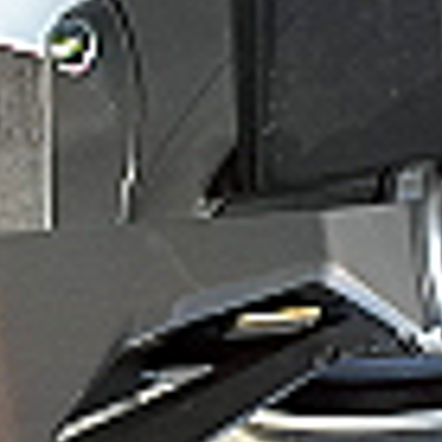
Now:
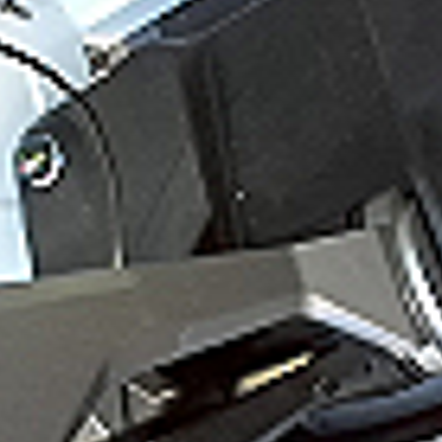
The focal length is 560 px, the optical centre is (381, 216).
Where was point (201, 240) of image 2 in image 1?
[223, 164]
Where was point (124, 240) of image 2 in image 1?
[144, 148]
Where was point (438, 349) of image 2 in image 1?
[440, 331]
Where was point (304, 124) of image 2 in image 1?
[349, 69]
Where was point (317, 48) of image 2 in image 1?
out of view
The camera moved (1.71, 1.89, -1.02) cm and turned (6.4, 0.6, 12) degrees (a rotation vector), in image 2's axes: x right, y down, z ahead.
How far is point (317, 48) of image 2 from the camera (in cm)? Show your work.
In image 1: out of view, so can't triangulate
Depth by eye ≈ 51.8 cm
